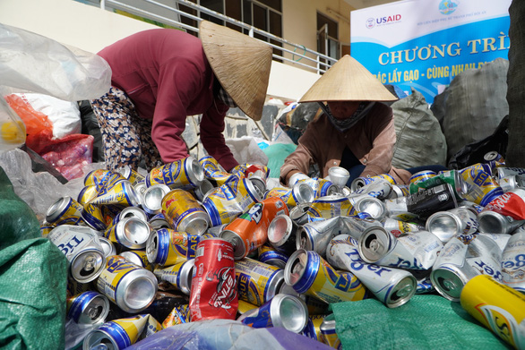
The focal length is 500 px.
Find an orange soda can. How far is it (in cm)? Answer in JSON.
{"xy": [253, 226], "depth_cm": 75.3}
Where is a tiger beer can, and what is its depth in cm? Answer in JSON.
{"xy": [372, 274], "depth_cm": 65.9}
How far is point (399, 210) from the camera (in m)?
0.89
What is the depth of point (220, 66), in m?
1.06
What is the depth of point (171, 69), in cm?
103.9
